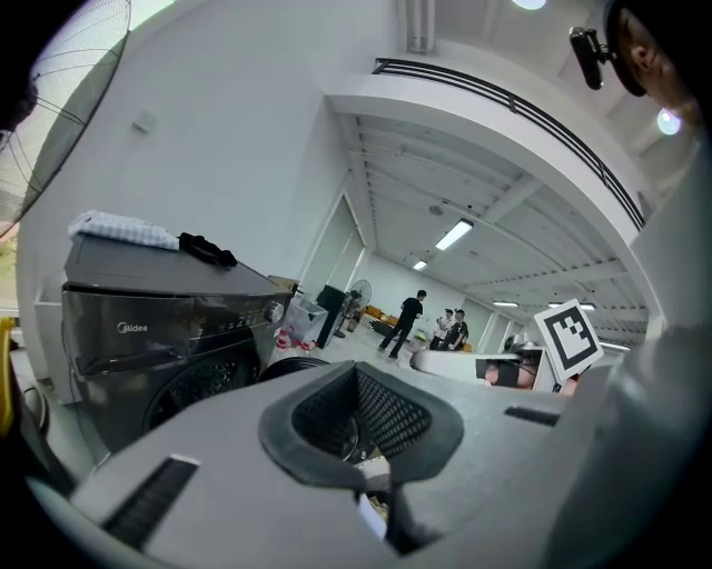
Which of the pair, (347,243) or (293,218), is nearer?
(293,218)

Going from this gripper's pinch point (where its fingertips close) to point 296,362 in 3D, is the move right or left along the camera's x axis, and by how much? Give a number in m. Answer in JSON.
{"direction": "left", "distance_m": 0.195}

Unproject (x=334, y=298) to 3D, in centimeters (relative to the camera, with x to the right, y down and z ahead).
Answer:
(-30.1, 28.6, 273.9)

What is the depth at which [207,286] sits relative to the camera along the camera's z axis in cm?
29.1

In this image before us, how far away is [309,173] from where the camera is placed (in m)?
1.432

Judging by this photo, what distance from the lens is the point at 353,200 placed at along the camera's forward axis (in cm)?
279.8

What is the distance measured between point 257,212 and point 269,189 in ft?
0.668

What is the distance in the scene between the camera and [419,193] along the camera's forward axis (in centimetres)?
224.9

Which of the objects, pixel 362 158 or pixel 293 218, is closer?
pixel 293 218

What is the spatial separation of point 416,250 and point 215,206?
469.9 cm

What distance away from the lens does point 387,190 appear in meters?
2.537

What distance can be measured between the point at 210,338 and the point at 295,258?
169.6 cm

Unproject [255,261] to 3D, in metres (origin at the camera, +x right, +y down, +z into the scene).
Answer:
(-0.837, -0.167, 1.329)

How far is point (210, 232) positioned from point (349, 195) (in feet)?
7.400

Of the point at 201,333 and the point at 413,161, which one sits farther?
the point at 413,161

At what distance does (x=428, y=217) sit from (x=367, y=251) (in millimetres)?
3059

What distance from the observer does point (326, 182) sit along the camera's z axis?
69.45 inches

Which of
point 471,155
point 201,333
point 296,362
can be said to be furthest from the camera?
point 471,155

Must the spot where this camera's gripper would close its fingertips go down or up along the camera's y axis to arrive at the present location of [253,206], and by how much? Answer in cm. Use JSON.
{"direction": "up", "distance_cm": 59.7}

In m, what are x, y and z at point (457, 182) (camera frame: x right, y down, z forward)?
(1.281, -1.200, 1.682)

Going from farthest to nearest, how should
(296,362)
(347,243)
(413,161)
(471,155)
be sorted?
(347,243), (413,161), (471,155), (296,362)

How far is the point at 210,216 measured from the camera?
2.597 ft

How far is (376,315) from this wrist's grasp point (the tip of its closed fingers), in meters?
5.834

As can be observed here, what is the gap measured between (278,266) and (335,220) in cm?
142.5

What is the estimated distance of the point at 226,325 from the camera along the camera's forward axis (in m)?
0.334

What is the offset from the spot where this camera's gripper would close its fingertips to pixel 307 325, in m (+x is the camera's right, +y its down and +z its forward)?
(-0.456, 0.387, 1.508)

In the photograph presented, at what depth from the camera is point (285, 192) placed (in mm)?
1283
